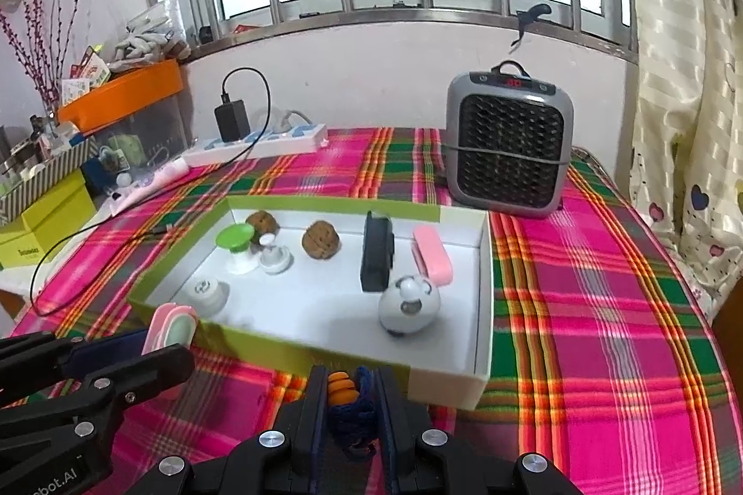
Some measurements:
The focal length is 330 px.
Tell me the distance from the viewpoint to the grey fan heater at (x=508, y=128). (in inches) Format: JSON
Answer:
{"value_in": 8.9}
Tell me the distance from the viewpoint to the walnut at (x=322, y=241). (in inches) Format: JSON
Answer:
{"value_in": 9.6}
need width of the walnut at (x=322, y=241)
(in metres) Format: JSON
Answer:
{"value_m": 0.028}
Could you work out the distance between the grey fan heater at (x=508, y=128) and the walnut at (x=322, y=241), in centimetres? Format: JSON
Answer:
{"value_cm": 18.4}
